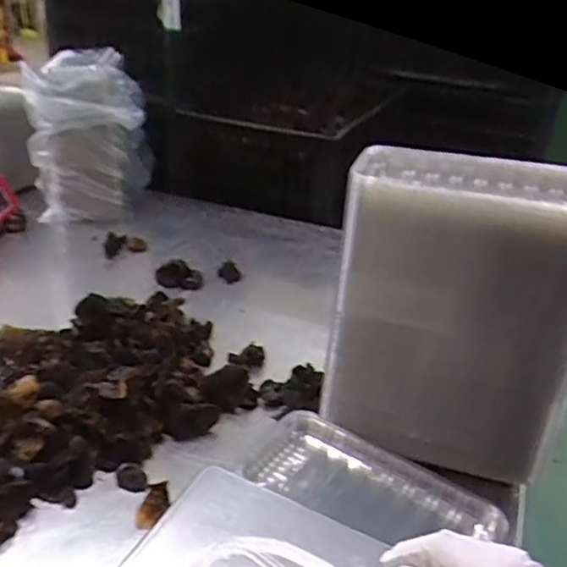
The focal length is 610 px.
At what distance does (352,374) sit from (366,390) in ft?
0.09

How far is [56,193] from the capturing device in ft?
4.07

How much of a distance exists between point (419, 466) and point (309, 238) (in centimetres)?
67.4

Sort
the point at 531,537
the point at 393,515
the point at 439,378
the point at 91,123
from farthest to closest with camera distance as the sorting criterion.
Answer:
the point at 531,537, the point at 91,123, the point at 439,378, the point at 393,515

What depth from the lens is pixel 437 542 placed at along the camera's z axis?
370 millimetres

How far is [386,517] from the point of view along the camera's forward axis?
60.3 centimetres

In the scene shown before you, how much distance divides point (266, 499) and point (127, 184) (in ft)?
3.13

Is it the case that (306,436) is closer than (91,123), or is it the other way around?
(306,436)

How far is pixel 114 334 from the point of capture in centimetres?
76.5

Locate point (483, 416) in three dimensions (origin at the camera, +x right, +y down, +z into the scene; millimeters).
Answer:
(226, 151, 686)

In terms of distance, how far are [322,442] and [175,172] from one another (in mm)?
1046

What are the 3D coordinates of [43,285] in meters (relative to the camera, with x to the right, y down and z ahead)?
(-0.512, 0.005, 1.295)

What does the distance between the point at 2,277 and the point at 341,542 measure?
1029 mm

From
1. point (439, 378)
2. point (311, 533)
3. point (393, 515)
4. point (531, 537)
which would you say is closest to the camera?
point (311, 533)

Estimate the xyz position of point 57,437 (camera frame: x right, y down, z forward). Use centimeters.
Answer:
(-23.4, 16.0, 63.0)

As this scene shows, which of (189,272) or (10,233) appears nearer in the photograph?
(189,272)

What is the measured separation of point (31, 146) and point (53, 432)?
781 millimetres

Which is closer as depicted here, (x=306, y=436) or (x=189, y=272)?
(x=306, y=436)

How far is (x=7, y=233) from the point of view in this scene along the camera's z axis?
1.20 m

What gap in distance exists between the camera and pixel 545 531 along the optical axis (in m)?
1.64

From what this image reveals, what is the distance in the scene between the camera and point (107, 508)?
59.7 cm

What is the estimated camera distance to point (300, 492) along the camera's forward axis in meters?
0.60

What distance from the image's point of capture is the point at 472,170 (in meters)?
0.67
